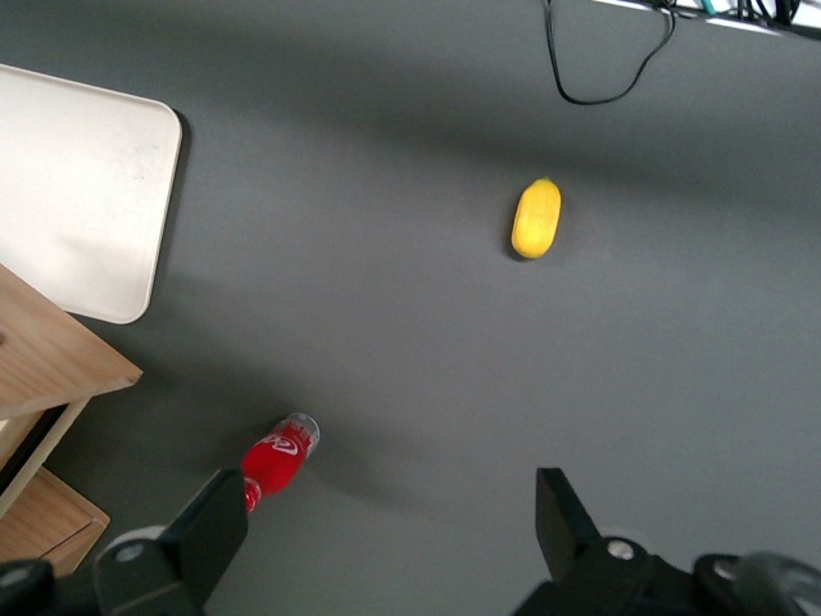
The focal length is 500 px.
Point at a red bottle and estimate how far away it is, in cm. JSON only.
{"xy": [276, 460], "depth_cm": 48.6}
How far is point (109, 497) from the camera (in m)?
0.625
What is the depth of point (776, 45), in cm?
56.7
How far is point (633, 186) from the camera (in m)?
0.580
